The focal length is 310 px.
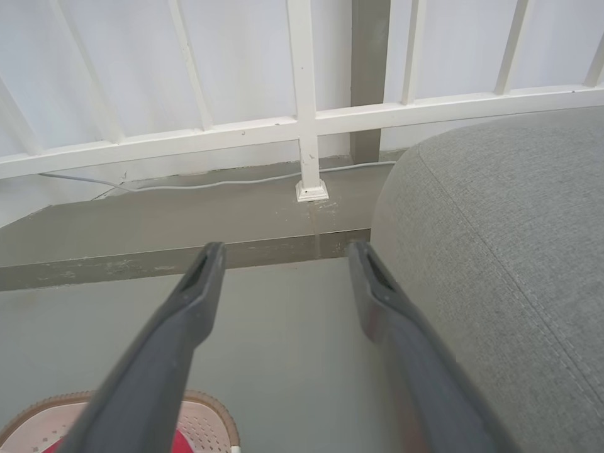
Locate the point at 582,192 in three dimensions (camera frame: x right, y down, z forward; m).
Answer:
(0.199, -0.024, 0.229)

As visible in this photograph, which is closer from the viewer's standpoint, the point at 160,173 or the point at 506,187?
the point at 506,187

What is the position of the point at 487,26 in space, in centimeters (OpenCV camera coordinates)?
(41.8, -45.1, 70.9)

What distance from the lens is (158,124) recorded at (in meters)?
0.831

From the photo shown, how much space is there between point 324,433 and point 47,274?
0.661m

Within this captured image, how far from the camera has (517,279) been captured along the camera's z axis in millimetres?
207

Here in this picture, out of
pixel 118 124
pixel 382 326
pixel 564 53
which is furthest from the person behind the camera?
pixel 564 53

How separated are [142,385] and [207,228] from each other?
0.632 meters

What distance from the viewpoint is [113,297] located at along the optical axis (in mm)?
624

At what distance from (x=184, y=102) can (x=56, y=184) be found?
1.400 feet

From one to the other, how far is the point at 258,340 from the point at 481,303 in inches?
15.62

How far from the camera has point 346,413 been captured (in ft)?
1.423

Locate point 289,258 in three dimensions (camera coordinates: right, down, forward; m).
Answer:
(-0.027, 0.067, 0.656)

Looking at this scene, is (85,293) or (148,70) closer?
(85,293)

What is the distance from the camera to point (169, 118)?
0.824 meters

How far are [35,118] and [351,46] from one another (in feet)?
2.801

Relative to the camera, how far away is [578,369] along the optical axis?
0.531 feet

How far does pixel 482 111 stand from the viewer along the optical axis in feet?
2.074

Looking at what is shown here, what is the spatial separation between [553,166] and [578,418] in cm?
18.7

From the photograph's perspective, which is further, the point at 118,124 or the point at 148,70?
the point at 148,70

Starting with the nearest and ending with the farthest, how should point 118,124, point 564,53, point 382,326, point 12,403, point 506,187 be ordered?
point 382,326
point 506,187
point 12,403
point 118,124
point 564,53

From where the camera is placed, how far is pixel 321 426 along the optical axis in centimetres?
42.3

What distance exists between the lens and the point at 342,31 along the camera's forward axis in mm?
755
